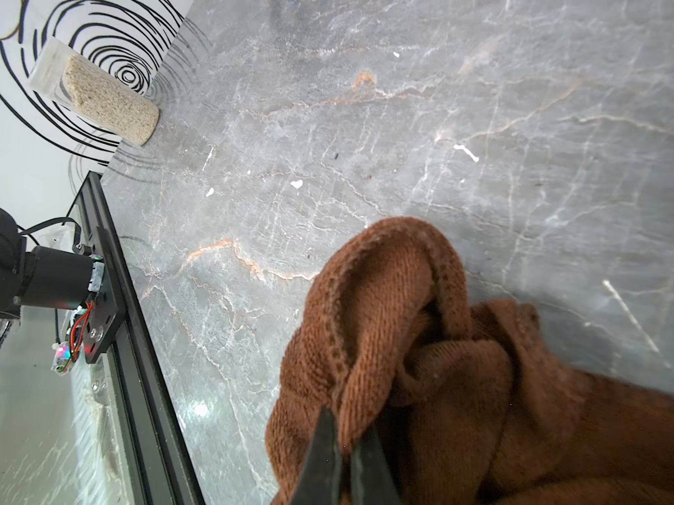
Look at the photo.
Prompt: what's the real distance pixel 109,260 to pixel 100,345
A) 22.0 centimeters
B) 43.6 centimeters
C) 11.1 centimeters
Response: C

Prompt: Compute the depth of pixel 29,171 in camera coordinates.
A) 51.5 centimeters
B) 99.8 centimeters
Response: A

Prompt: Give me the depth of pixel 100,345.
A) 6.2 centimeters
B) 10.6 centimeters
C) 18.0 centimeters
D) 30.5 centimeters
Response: D

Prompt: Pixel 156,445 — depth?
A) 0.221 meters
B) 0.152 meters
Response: A

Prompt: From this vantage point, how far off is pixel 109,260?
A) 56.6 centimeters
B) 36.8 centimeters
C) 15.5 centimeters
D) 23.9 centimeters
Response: B

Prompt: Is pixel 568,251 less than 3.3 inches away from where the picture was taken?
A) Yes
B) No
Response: B

